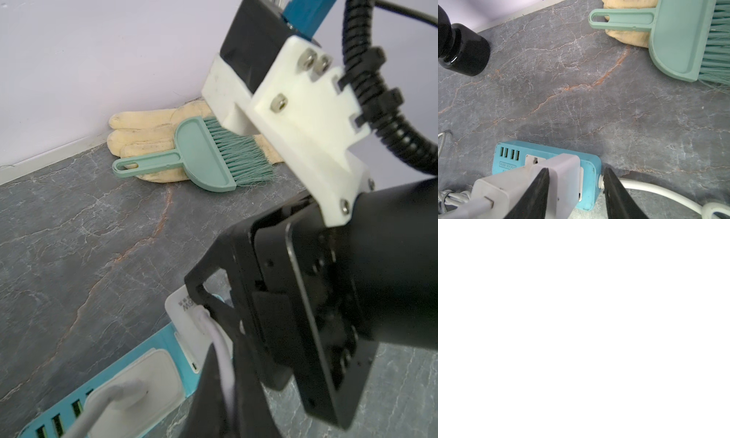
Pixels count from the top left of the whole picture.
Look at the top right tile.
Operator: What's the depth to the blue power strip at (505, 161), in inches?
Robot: The blue power strip at (505, 161) sits about 6.7 inches away.
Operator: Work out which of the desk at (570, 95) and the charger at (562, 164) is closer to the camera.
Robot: The charger is nearer.
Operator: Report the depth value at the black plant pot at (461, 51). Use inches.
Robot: About 8.4 inches.
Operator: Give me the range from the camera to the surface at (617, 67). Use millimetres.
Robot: Looks like 171 millimetres.
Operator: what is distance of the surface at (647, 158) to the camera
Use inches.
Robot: Somewhere near 5.9 inches.
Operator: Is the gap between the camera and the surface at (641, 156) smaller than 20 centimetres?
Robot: yes
